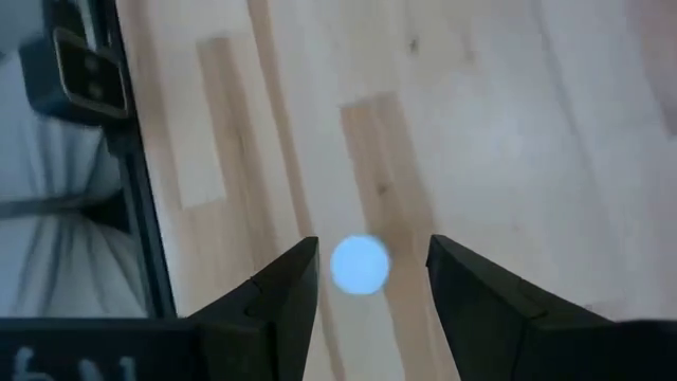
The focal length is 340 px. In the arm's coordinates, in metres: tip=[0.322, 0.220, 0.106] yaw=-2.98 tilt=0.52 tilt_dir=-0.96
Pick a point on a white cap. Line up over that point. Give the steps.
White cap: pixel (360, 264)
Going straight down, the gripper lands at: (401, 238)
Gap right in the image ≈ -0.014 m
Gap up in the image ≈ -0.010 m
Image right, in the arm's axes = (cos(yaw), sin(yaw)) = (cos(-2.98), sin(-2.98)) = (-0.987, -0.161)
Image up, in the arm's axes = (-sin(yaw), cos(yaw)) = (0.161, -0.987)
Move = gap right * image right + gap up * image up = -0.014 * (-0.987, -0.161) + (-0.010) * (0.161, -0.987) = (0.012, 0.012) m
Goal = tip + move = (0.322, 0.220) + (0.012, 0.012) = (0.334, 0.232) m
Length of the move = sqrt(0.012^2 + 0.012^2) = 0.017 m
Lined up already (within 0.02 m)? 0.017 < 0.02, so yes
